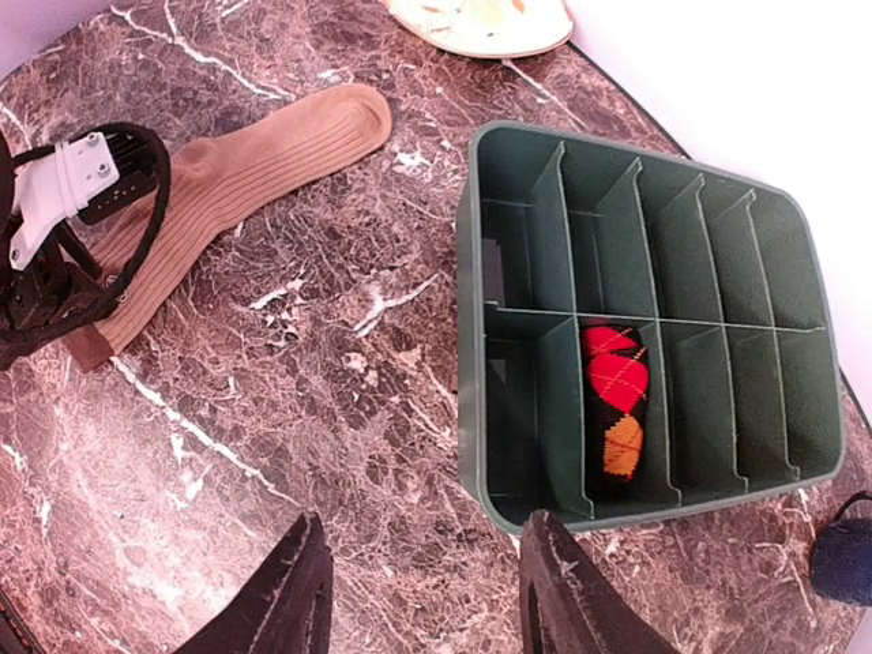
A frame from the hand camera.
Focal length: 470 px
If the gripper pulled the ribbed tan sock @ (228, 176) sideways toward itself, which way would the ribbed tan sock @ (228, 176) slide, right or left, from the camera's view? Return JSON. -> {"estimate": "right"}
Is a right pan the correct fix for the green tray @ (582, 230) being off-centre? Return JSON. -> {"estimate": "yes"}
